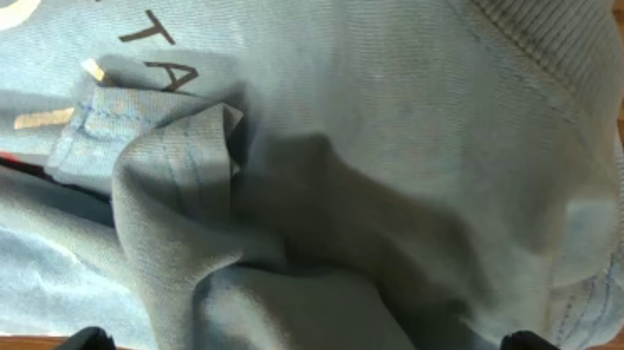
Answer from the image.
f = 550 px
> What distance separates the spot at <183, 280> from the camera? Roughly is fine. Tell me briefly.
Estimated at 5 in.
> Distance of the spot at <244, 84> relative to the spot at <121, 238>? Roughly is fine. Tell me briefly.
2 in or so.
> Does the spot at <121, 238> lie beyond 10 in of the camera? (yes/no)
No.
